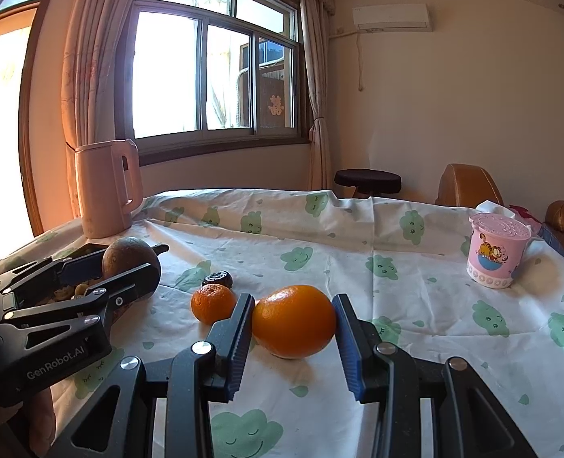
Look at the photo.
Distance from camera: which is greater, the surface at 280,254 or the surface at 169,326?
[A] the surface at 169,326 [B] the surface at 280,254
[B]
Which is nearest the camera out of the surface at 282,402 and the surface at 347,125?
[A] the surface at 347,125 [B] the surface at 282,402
[B]
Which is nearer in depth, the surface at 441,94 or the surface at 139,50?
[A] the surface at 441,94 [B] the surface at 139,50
[B]
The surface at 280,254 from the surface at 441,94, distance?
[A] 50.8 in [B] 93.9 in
[B]
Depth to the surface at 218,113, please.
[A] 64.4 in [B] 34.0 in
[A]
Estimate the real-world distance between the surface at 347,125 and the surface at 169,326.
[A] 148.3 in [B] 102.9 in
[B]
